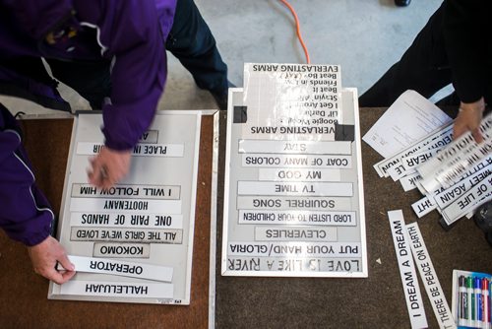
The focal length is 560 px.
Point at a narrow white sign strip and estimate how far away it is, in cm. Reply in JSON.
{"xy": [295, 249], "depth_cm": 133.6}
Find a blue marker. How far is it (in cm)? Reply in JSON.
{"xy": [478, 300], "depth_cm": 131.4}
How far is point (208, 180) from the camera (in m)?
1.39
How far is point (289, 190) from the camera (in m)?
1.37
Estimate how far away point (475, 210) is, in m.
1.37
